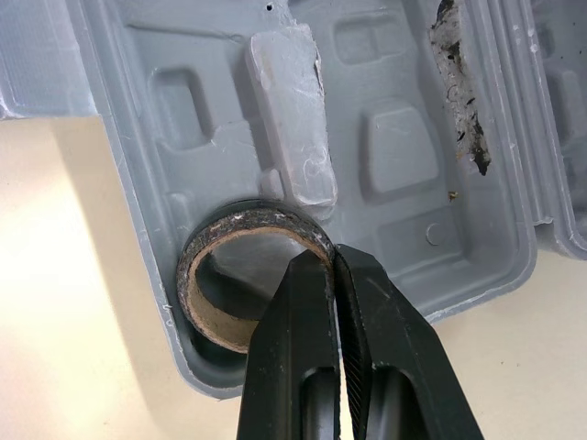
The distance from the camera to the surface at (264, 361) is 6.1 cm.
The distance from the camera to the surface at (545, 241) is 12.3 cm.
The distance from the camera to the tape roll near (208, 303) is 10.0 cm.
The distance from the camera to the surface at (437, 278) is 11.7 cm.
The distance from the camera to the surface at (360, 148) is 11.4 cm.
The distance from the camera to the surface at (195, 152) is 10.2 cm.
